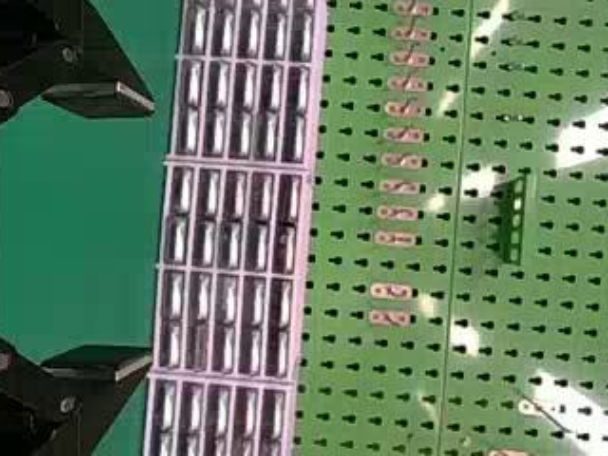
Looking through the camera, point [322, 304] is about 0.78 m away.
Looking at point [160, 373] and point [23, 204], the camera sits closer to point [23, 204].
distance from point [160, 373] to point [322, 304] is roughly 0.30 m
